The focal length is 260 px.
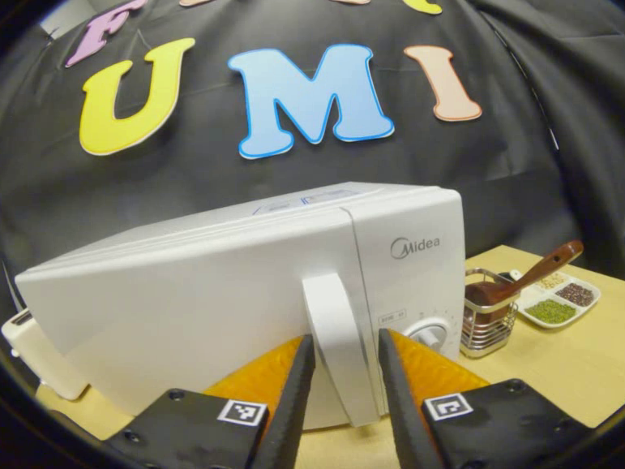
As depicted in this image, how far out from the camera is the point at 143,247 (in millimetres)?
152

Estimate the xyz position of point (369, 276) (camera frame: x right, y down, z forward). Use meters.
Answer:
(0.033, 0.028, 0.147)

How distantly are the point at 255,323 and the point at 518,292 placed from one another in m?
0.29

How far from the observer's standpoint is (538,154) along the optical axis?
1.885 feet

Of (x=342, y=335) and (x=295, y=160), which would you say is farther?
(x=295, y=160)

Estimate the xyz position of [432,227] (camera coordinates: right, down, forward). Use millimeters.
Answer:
(72, -4, 144)

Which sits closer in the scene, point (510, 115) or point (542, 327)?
point (542, 327)

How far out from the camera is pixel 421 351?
112 millimetres

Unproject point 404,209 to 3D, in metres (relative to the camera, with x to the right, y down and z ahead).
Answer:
(0.052, -0.016, 0.140)

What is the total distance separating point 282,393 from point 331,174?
51.6cm

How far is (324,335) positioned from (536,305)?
0.42 meters

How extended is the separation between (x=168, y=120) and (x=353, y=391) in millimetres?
632

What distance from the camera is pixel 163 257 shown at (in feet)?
0.44

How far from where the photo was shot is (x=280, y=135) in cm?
52.3

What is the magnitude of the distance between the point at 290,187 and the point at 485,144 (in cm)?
55.9

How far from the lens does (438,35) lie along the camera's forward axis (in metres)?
0.54

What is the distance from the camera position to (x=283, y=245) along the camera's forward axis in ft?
0.45

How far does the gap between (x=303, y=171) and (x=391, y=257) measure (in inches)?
17.20

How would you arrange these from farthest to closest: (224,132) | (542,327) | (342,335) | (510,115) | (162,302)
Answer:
(510,115) > (224,132) > (542,327) > (162,302) > (342,335)

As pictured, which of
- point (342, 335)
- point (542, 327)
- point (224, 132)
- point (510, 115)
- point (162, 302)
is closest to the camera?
point (342, 335)

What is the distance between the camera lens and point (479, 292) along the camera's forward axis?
266 millimetres

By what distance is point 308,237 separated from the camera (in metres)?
0.14

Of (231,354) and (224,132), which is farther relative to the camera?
(224,132)
